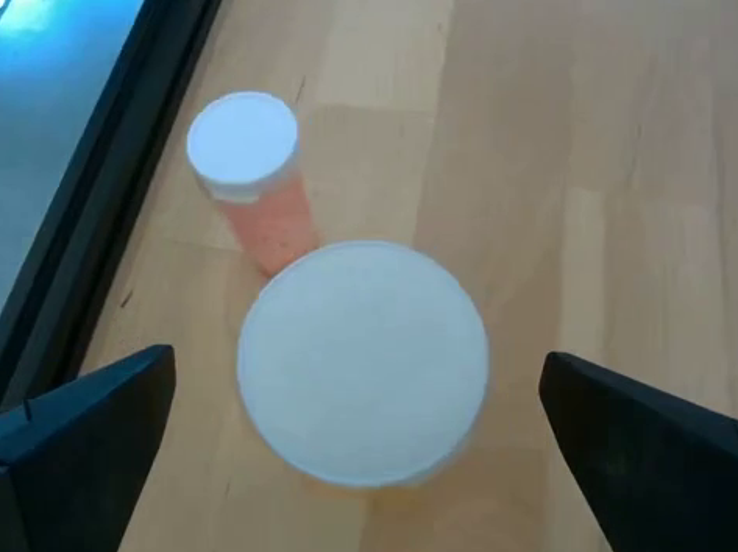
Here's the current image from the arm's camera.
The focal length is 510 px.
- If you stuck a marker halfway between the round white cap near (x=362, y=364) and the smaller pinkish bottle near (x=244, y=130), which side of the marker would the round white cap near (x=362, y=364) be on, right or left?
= right
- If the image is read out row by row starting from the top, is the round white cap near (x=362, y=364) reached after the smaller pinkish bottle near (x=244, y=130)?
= yes
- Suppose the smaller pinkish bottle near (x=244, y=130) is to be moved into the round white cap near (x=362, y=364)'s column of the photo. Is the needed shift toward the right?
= yes
